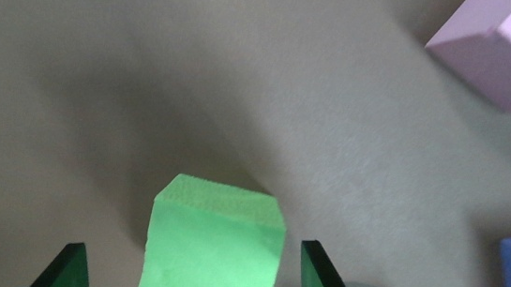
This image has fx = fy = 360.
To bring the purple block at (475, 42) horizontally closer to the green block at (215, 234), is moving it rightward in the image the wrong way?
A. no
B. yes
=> B. yes
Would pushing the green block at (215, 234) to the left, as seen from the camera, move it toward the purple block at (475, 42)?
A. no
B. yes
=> A. no
